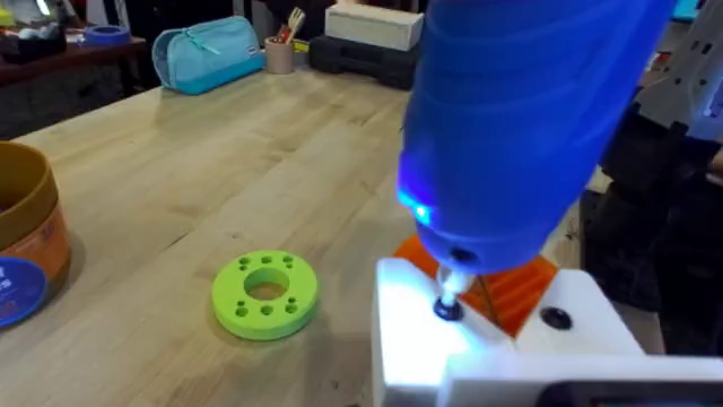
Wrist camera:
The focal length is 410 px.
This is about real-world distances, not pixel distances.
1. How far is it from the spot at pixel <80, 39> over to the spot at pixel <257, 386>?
~135.7 centimeters
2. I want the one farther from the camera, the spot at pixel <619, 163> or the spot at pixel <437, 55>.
the spot at pixel <619, 163>
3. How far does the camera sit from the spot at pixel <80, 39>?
~123.0 centimeters
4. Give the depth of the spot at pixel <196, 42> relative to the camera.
~69.4 centimeters
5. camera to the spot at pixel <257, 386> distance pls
~29.9 centimeters
